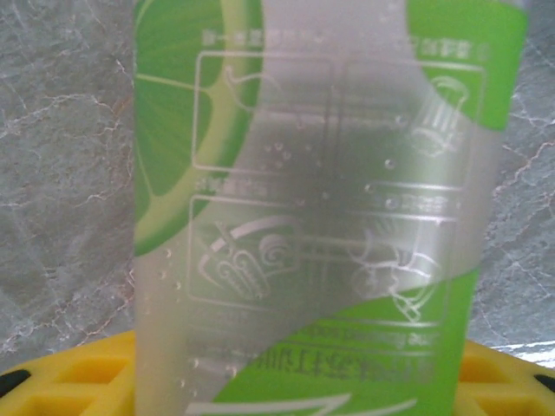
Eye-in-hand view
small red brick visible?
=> No.
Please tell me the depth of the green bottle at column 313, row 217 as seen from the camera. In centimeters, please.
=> 5.1
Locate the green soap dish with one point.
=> Can't see any green soap dish.
